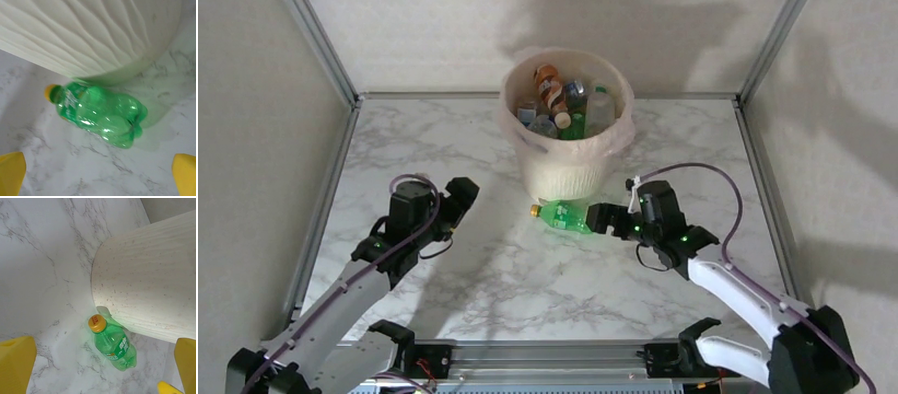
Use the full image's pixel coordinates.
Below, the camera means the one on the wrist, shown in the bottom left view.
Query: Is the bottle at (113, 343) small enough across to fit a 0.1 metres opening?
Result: yes
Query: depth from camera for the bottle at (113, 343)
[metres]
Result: Somewhere near 0.295 metres.
